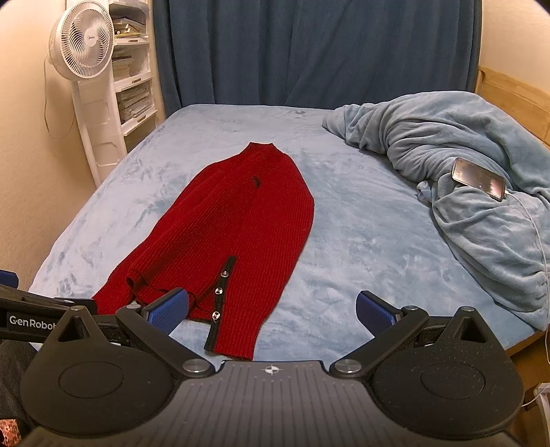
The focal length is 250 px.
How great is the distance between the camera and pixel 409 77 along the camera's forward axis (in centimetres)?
120.8

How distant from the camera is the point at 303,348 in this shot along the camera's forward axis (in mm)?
356

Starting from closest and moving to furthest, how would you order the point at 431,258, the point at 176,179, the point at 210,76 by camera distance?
1. the point at 431,258
2. the point at 176,179
3. the point at 210,76

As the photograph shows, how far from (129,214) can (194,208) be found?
0.675 ft

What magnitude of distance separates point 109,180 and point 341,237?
2.334 ft

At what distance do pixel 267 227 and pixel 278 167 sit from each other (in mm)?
261

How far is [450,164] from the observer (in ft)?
1.79

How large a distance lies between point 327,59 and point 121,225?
1.34 metres

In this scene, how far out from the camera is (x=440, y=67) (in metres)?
1.13

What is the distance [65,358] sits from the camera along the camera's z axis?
47 mm

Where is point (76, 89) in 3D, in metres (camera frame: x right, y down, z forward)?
(-0.792, -0.576, 0.703)

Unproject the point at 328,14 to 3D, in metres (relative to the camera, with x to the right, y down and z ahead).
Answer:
(0.313, -1.193, 1.024)

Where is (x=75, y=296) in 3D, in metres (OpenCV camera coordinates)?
(-0.365, 0.122, 0.370)

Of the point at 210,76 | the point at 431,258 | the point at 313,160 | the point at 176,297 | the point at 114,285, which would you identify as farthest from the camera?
the point at 210,76

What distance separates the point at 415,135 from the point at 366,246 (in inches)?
16.91

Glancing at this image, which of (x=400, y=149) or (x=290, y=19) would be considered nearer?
(x=400, y=149)

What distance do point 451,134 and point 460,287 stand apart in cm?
44.4

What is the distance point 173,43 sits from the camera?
1101 millimetres

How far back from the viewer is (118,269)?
0.42 meters

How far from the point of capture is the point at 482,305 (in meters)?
0.40

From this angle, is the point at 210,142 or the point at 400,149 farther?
the point at 210,142

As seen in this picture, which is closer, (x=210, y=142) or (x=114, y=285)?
(x=114, y=285)

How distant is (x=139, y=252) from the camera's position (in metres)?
0.46
